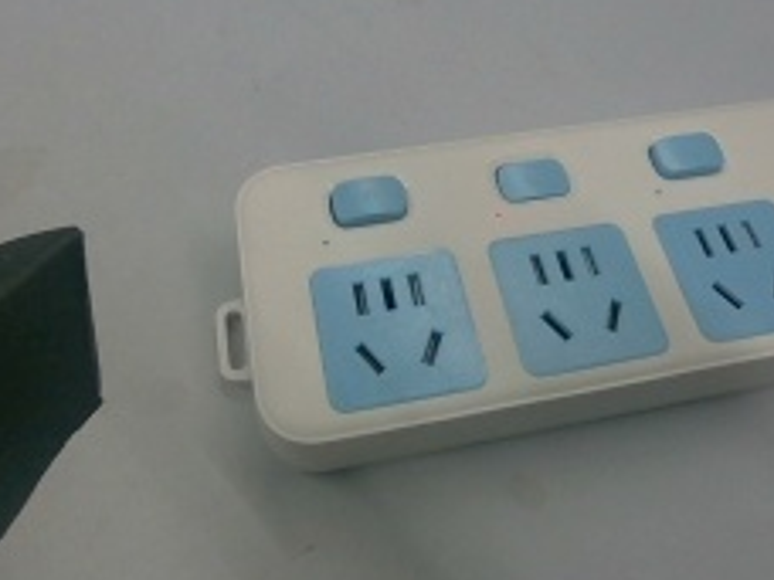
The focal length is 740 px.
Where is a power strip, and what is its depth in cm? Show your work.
Location: (527, 283)
Edges: (543, 132), (584, 418)
Span in the image = √((584 - 543)² + (418 - 132)²) = 289 px
Physical span ≈ 7.2 cm
Depth = focal length × physical span / span in the image = 740 × 7.2 / 289 = 18.4 cm
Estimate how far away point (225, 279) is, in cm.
20.1
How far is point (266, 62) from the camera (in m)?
0.24
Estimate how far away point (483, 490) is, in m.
0.17
